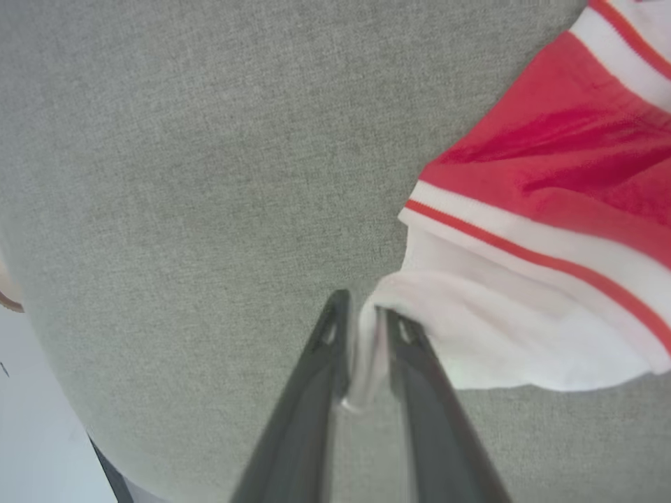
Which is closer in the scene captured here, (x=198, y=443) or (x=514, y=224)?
(x=514, y=224)

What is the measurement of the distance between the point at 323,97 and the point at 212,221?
0.076 metres

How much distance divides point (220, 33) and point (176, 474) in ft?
0.891

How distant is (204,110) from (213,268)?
0.234 feet

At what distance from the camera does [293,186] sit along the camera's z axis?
0.141 meters

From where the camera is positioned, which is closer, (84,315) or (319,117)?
(319,117)

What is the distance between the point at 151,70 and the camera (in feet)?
0.495

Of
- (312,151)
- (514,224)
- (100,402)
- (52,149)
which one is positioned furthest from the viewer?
(100,402)

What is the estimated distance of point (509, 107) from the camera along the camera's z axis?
102 mm

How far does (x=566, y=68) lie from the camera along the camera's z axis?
0.092 m

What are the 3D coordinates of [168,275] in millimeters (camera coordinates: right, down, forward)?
(-85, 12, 184)

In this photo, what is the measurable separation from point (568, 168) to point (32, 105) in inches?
9.81

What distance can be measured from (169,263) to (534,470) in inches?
8.20

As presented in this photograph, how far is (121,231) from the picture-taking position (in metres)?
0.186

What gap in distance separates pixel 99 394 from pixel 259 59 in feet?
0.795

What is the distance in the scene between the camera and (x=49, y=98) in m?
0.179

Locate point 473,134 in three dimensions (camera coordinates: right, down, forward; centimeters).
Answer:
(4.6, -4.0, 11.0)

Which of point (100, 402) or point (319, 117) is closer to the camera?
point (319, 117)

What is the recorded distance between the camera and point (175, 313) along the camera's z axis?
0.190 metres

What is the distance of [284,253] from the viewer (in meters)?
0.153

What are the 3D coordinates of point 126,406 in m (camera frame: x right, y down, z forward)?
(-0.137, 0.102, 0.237)

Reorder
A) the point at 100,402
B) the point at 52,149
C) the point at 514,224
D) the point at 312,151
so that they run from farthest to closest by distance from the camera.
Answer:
the point at 100,402, the point at 52,149, the point at 312,151, the point at 514,224

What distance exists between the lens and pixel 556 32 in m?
0.097
